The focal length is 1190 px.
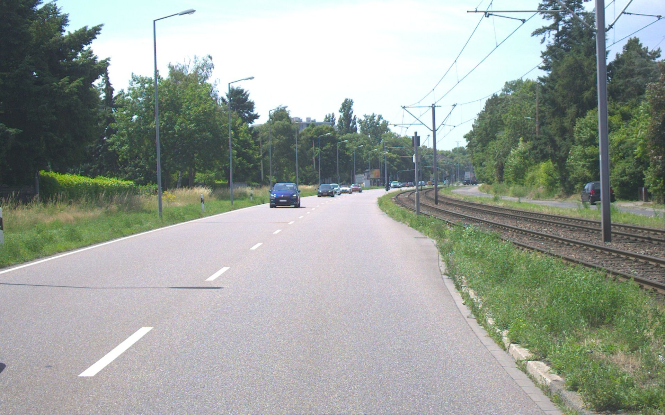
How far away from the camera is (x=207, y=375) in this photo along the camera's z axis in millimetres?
9577

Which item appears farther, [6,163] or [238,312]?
[6,163]

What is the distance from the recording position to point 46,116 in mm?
57003

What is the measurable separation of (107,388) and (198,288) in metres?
8.51

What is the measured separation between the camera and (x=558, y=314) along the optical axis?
1072 centimetres

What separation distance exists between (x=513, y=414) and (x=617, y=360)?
4.72 feet

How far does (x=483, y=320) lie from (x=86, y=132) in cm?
4945

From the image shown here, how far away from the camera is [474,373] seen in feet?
31.8

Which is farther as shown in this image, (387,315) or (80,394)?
(387,315)

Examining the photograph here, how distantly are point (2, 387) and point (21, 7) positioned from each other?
49.8 metres

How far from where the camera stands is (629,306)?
36.8ft

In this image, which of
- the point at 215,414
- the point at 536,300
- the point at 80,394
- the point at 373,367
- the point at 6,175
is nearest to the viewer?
the point at 215,414

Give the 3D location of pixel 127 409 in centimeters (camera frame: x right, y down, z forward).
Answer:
(-141, 142, 824)

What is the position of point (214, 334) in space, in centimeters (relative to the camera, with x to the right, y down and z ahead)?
(-118, 133, 1208)

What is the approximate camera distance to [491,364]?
1019 centimetres

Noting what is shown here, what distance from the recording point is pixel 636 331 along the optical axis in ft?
31.4

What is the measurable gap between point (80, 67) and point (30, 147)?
5342 millimetres

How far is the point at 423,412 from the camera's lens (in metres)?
8.12

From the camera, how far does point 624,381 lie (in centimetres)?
744

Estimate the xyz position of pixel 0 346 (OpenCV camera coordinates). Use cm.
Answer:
(-284, 122, 1022)

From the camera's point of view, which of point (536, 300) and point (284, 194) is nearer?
point (536, 300)

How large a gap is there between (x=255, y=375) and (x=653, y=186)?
6847 cm

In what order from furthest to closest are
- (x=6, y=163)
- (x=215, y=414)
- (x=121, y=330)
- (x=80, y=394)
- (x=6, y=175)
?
(x=6, y=175) → (x=6, y=163) → (x=121, y=330) → (x=80, y=394) → (x=215, y=414)
